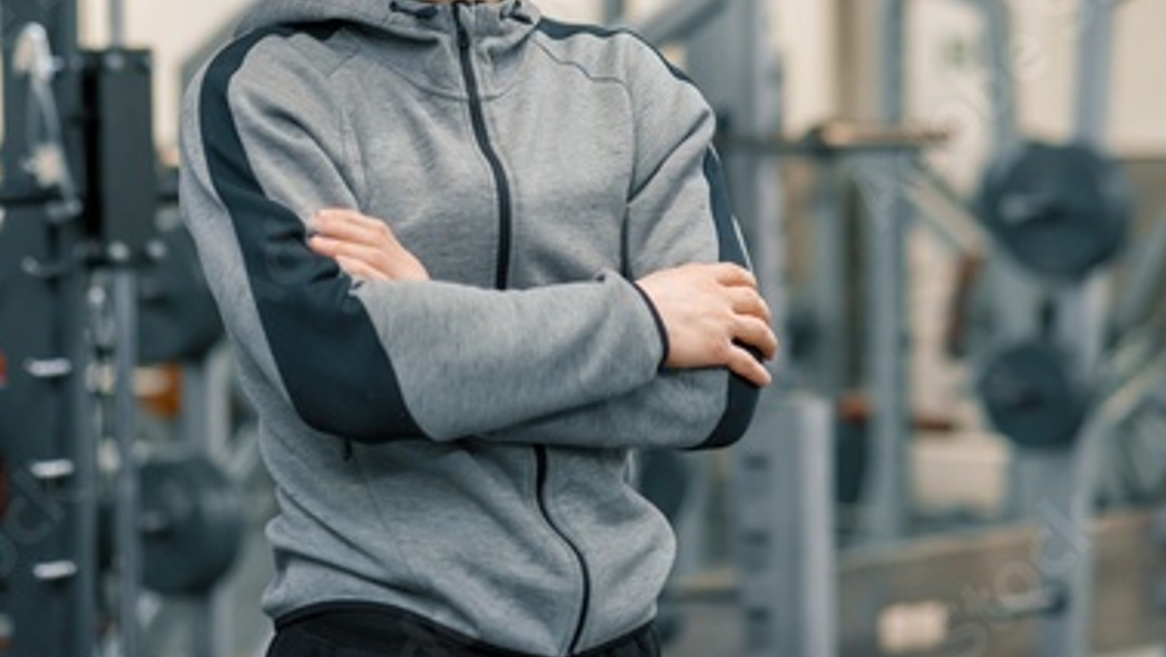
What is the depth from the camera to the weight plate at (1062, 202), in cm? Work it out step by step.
Opposite edges: (976, 210), (1129, 210)
Real span across the line of sight ≈ 30.6 cm
Span in the image = 1129 - 976 = 153 px
Focal length ≈ 2650 px
Distance from the camera = focal length · real span / span in the image = 2650 · 30.6 / 153 = 530.0 cm
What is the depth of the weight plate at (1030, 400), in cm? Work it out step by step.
Opposite edges: (1033, 340), (1034, 449)
Real span across the line of sight ≈ 21.7 cm
Span in the image = √((1034 - 1033)² + (449 - 340)²) = 109 px
Distance from the camera = focal length · real span / span in the image = 2650 · 21.7 / 109 = 527.6 cm
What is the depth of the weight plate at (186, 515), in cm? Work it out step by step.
Opposite edges: (193, 451), (193, 597)
Real span across the line of sight ≈ 24.6 cm
Span in the image = 597 - 451 = 146 px
Distance from the camera = focal length · real span / span in the image = 2650 · 24.6 / 146 = 446.5 cm
